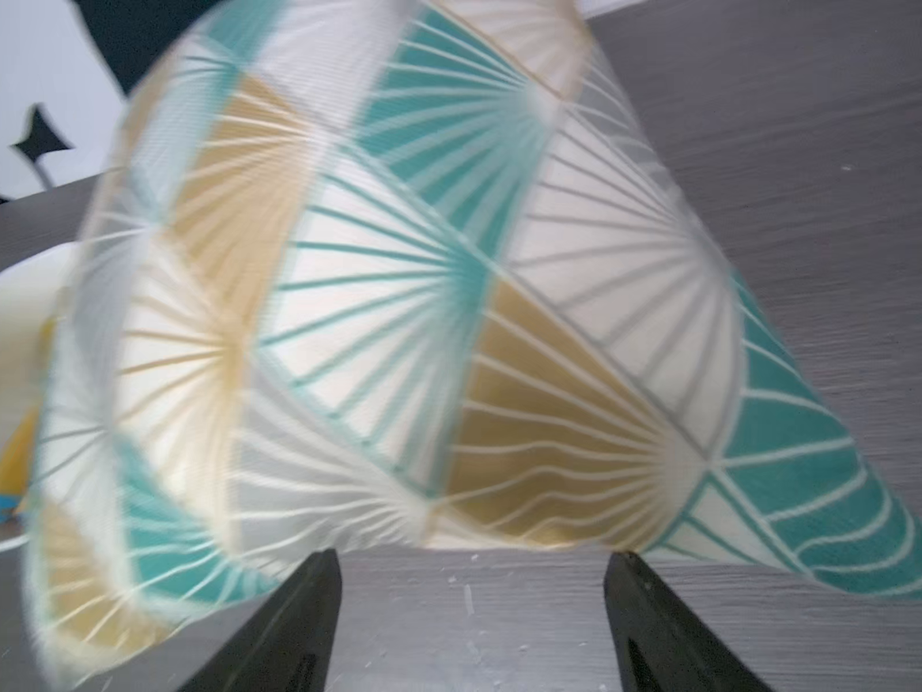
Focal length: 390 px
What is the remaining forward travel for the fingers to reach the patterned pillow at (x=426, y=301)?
Around 34 millimeters forward.

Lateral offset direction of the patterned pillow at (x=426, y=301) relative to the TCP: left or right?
Left, as far as I can tell.

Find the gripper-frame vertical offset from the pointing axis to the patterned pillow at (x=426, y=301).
Move 52 millimeters up.

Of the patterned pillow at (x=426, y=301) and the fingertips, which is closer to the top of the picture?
The patterned pillow at (x=426, y=301) is nearer the top of the picture than the fingertips.

